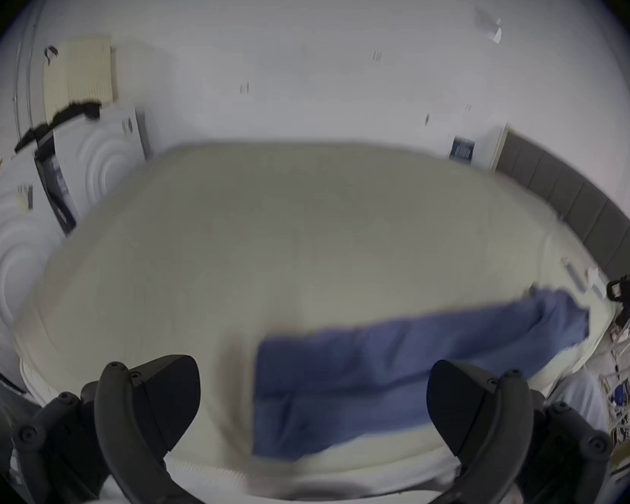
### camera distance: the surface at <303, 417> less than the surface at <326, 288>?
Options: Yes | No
Yes

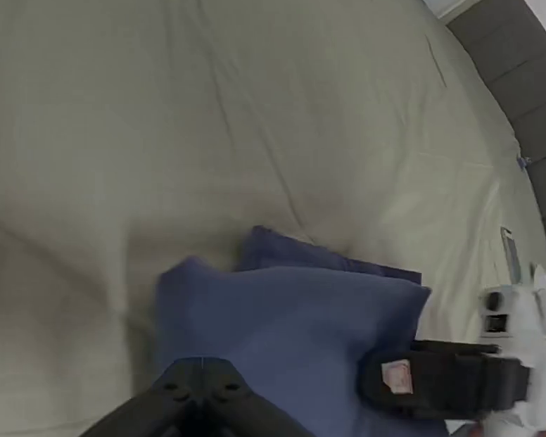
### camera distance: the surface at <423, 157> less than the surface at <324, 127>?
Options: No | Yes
No

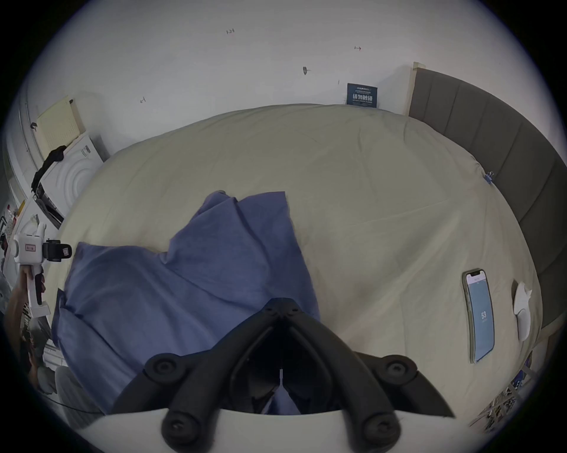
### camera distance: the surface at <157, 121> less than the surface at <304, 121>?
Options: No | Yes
No

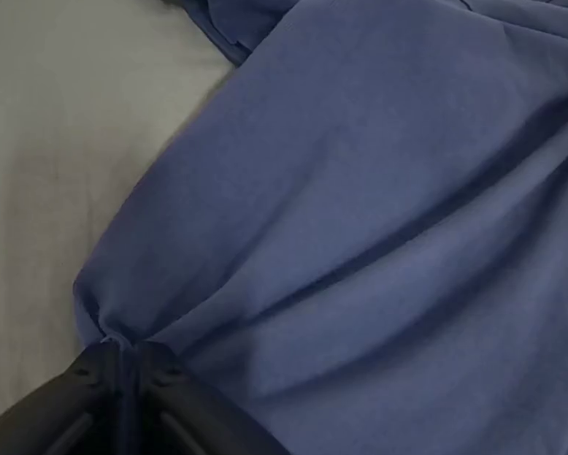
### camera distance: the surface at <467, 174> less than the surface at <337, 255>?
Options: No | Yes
No

